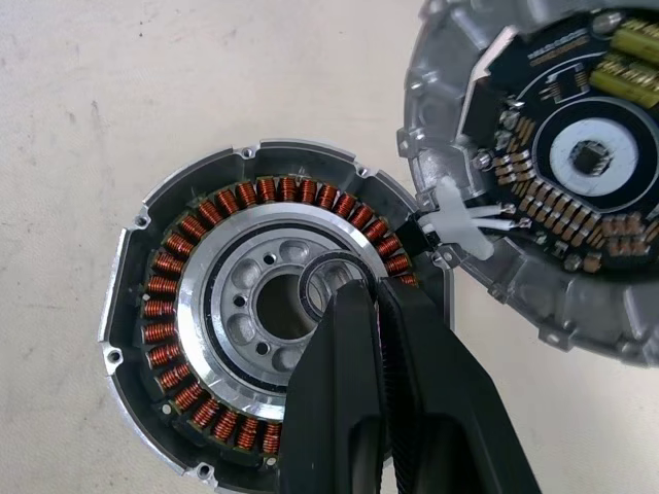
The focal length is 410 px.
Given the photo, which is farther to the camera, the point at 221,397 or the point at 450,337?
the point at 221,397

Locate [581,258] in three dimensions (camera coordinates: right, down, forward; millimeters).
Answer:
(59, 3, 96)

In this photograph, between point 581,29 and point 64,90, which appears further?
point 64,90

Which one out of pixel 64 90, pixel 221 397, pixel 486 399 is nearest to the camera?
pixel 486 399

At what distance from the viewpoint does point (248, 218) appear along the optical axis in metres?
0.118

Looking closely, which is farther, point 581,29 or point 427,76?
point 427,76

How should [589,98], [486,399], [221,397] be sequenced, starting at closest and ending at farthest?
1. [486,399]
2. [589,98]
3. [221,397]

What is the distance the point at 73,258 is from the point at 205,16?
0.103 meters

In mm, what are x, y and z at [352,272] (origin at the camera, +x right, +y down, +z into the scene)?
(7, 7, 117)

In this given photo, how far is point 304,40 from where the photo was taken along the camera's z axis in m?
0.165

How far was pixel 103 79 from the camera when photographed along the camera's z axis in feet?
0.471

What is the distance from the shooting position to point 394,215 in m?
0.128

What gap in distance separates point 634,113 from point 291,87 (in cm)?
11.3

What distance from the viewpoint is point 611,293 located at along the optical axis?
0.302 ft

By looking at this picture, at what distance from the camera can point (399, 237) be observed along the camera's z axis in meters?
0.128

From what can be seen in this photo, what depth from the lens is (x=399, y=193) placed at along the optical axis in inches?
4.95

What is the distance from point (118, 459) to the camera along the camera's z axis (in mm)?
115

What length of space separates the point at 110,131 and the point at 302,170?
0.069 metres

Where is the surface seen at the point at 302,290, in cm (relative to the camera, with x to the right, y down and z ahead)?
(-0.7, 1.2, 11.2)

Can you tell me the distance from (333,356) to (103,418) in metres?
0.086

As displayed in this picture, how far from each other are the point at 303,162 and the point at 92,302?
0.077m

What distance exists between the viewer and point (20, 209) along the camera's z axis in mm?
127
